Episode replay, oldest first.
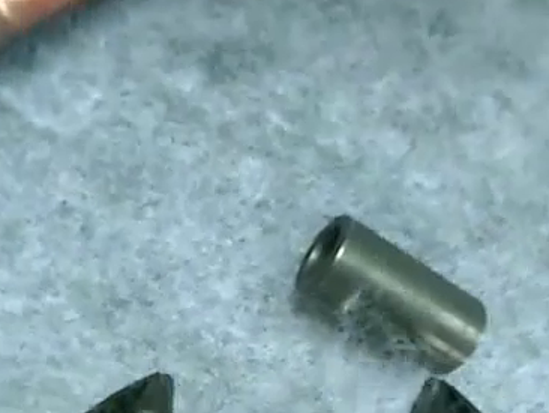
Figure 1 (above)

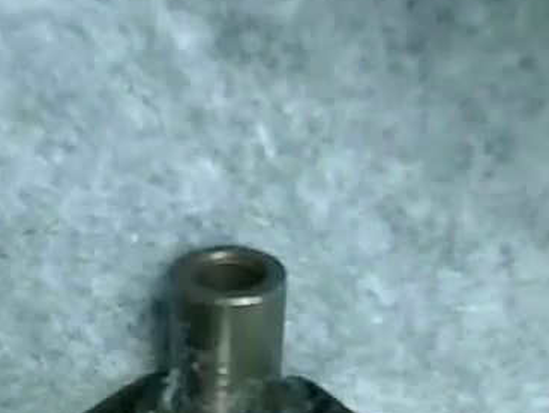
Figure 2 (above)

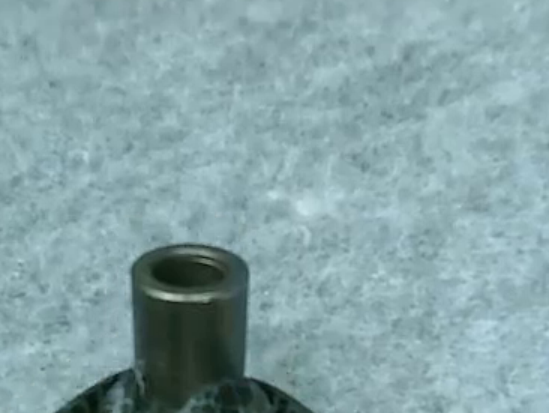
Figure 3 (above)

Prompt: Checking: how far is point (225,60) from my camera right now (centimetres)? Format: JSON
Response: {"answer_cm": 13}

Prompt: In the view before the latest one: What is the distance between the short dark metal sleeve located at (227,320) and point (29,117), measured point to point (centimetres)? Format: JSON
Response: {"answer_cm": 4}

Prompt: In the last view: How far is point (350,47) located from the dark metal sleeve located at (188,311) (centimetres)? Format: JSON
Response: {"answer_cm": 6}

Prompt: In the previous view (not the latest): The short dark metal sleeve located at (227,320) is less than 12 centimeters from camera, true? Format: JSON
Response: {"answer": true}

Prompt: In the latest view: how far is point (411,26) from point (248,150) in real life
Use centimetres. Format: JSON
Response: {"answer_cm": 4}

